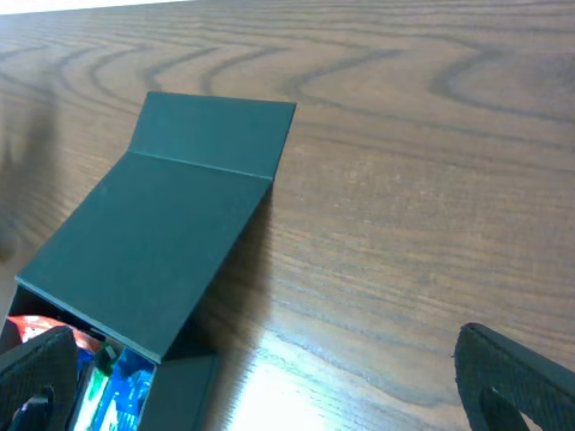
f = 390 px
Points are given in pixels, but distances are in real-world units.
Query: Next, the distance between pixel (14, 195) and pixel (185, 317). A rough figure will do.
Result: Around 40 centimeters, point to point.
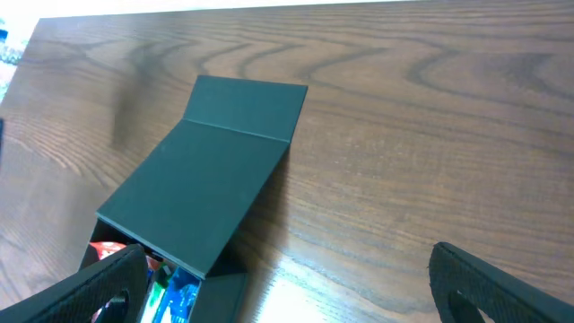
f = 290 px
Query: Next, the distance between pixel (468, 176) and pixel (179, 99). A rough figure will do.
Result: Around 42 centimeters, point to point.
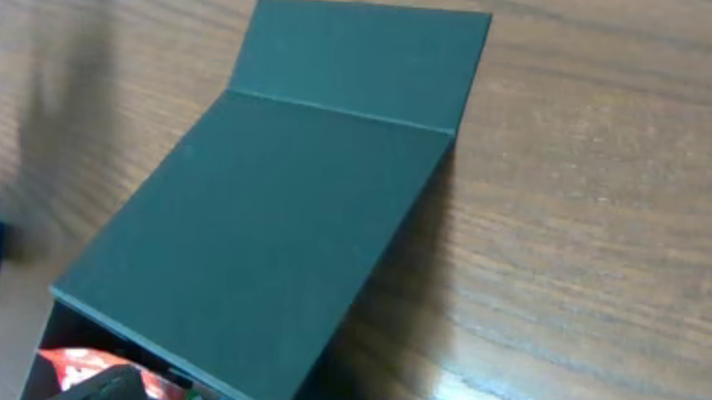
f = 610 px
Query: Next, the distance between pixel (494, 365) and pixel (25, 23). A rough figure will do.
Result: Around 61 centimeters, point to point.
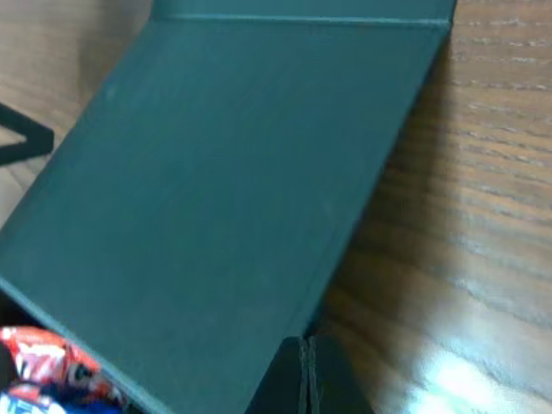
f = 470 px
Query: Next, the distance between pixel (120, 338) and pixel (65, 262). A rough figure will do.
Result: Around 6 centimeters, point to point.
